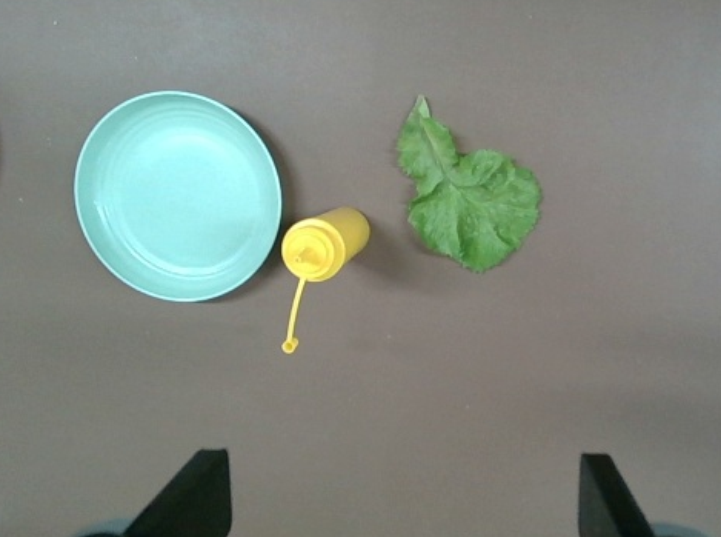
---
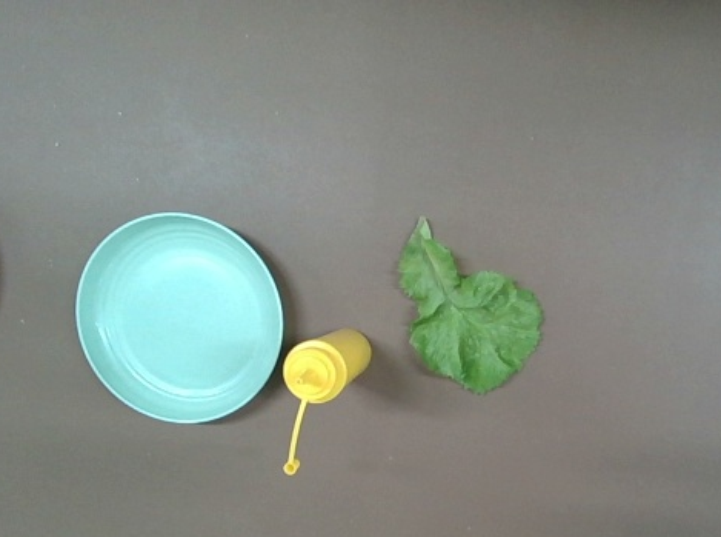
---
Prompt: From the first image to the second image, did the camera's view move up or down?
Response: up

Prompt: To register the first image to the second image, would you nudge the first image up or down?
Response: down

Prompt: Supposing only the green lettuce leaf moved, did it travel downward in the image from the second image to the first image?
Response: no

